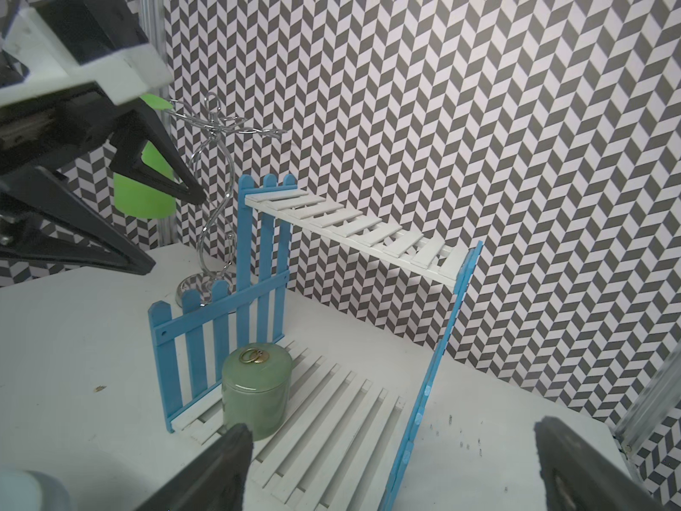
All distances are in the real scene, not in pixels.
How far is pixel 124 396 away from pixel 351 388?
0.32 meters

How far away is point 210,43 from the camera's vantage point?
2.082 feet

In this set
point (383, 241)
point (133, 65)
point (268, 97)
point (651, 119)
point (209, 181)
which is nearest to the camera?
point (133, 65)

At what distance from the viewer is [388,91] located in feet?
1.67

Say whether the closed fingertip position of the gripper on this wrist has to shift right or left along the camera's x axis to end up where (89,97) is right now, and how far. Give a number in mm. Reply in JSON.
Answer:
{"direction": "left", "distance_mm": 195}

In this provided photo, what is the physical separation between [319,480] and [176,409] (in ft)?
0.68

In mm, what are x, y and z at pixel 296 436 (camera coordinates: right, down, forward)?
(-57, 229, 386)

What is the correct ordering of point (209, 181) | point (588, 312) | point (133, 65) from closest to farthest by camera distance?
1. point (133, 65)
2. point (588, 312)
3. point (209, 181)

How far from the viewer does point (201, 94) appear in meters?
0.68

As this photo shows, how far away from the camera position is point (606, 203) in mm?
411

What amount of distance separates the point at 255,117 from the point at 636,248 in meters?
0.74

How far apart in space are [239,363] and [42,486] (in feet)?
0.55

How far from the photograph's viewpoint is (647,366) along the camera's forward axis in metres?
0.44

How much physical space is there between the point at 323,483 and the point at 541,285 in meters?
0.46

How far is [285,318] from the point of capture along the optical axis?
62.1 centimetres

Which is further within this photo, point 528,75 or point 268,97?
point 268,97

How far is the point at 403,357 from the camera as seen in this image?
0.58 metres

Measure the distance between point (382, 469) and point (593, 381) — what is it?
1.440 ft

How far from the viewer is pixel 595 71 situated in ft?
1.25

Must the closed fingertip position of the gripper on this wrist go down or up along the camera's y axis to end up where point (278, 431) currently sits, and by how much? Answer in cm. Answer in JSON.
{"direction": "down", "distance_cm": 17.2}

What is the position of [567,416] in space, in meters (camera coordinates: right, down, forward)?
(0.435, 0.288, 0.490)

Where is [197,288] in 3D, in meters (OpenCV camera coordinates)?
(-0.288, 0.065, 0.624)

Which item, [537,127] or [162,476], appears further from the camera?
[537,127]

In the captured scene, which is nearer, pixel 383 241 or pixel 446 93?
pixel 383 241

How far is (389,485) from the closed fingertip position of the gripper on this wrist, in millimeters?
209

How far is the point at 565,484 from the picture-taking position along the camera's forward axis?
0.223ft

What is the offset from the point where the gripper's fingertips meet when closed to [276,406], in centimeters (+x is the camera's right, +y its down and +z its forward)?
(-9.5, 12.6, 27.7)
